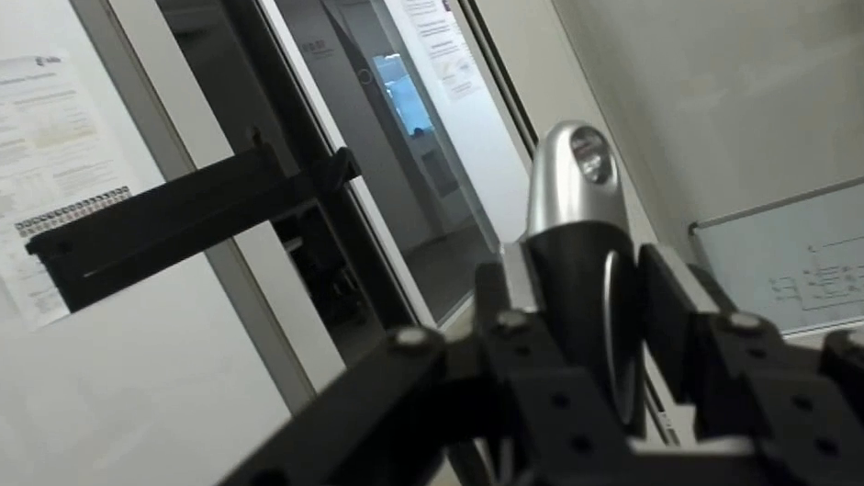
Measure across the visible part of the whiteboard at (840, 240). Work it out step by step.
Real span: about 32.9 cm
Endpoints: (828, 189), (860, 316)
Apparent span = sqrt((860 - 828)^2 + (316 - 189)^2) = 131 px
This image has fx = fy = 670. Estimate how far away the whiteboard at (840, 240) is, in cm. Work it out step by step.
Distance from the camera = focal length * real span / apparent span = 670 * 32.9 / 131 = 168.3 cm
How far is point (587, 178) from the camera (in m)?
0.165
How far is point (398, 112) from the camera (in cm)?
393.0
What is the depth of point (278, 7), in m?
3.455
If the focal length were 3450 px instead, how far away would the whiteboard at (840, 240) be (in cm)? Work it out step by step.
Distance from the camera = focal length * real span / apparent span = 3450 * 32.9 / 131 = 866.5 cm
